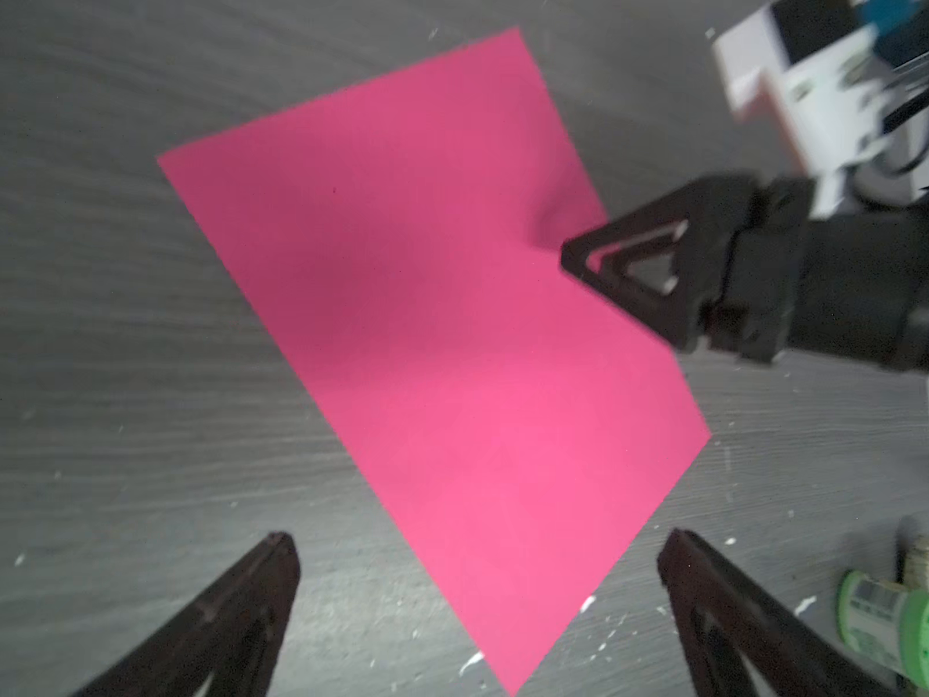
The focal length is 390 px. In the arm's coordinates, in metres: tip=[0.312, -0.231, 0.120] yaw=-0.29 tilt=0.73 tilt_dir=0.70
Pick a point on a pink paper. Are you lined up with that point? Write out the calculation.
Pink paper: at (384, 207)
Where the gripper would land if lowered straight down: (377, 474)
Offset right in the image: about -0.001 m
Offset up in the image: about 0.125 m
Image right, in the arm's axes = (cos(yaw), sin(yaw)) = (cos(-0.29), sin(-0.29)) = (0.958, -0.286)
Image up, in the arm's axes = (-sin(yaw), cos(yaw)) = (0.286, 0.958)
Move = offset right * image right + offset up * image up = -0.001 * (0.958, -0.286) + 0.125 * (0.286, 0.958) = (0.035, 0.120) m
Target = tip + move = (0.312, -0.231) + (0.035, 0.120) = (0.347, -0.111) m
Distance to move = sqrt(0.035^2 + 0.120^2) = 0.125 m
Lined up (within 0.02 m)? 0.125 >= 0.02, so no
